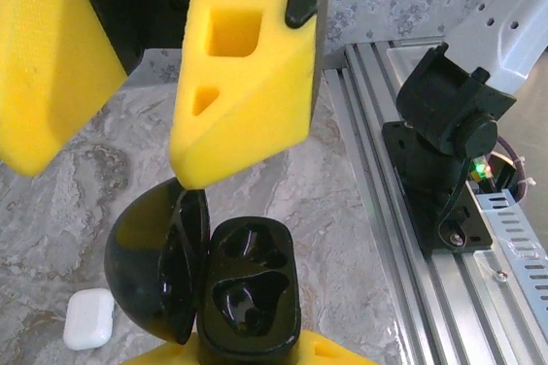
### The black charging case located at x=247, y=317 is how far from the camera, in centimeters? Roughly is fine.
Approximately 8 centimeters.

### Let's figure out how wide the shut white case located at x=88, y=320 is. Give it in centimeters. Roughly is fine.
Approximately 4 centimeters.

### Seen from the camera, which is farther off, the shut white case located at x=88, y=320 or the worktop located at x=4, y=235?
The worktop.

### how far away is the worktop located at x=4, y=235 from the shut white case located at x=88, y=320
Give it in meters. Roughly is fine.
Approximately 0.19 meters.

